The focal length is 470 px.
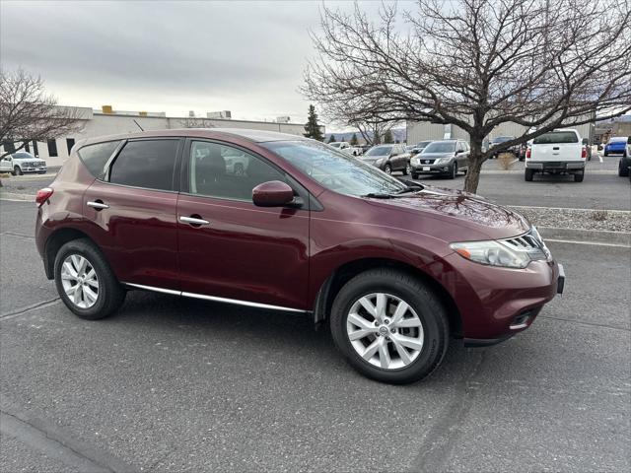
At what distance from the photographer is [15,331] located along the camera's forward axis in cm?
419

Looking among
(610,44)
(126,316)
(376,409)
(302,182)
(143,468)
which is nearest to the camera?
(143,468)

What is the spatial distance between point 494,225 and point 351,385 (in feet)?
4.74

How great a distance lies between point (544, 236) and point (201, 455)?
6.34 m

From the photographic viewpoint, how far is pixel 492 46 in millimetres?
7312

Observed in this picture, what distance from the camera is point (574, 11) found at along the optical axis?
6.60 m

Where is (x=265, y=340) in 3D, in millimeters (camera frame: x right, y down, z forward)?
(-412, 860, 3885)

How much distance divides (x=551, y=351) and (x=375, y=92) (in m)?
5.42

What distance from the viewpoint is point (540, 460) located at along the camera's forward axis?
2389mm

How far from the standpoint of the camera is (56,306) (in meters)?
4.81

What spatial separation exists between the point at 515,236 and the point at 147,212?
2.81 m

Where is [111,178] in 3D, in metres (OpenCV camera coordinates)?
(-1.84, -0.52, 4.24)

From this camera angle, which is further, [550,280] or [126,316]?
[126,316]

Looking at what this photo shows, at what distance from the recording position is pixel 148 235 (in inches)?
152

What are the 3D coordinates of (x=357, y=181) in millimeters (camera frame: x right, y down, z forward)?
(335, -438, 3762)

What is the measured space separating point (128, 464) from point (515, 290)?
239cm

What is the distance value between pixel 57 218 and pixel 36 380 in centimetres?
166

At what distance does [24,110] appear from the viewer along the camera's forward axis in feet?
54.9

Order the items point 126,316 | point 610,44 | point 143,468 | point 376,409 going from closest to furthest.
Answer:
1. point 143,468
2. point 376,409
3. point 126,316
4. point 610,44

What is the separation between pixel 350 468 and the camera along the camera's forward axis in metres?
2.37

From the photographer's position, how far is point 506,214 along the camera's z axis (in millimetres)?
3561

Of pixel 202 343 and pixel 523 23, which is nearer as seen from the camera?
pixel 202 343

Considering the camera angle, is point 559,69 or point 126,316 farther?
point 559,69
